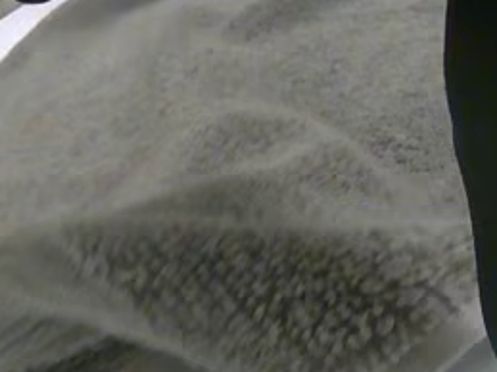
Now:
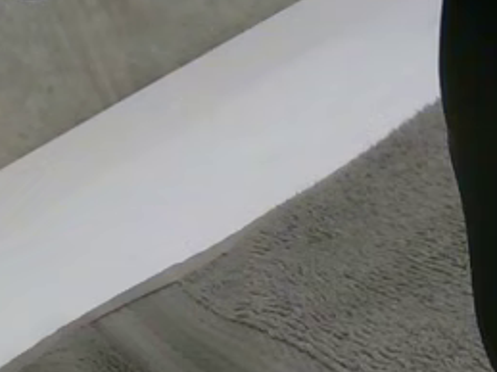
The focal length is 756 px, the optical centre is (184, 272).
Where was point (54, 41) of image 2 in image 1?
out of view
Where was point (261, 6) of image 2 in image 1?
out of view
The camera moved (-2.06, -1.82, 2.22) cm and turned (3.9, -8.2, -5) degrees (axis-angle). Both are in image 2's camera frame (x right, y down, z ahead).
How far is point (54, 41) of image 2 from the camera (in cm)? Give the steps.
Same point in image 1: out of view, so can't triangulate
Depth ≈ 62.7 cm
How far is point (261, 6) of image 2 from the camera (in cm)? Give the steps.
Same point in image 1: out of view, so can't triangulate
Depth ≈ 70.7 cm
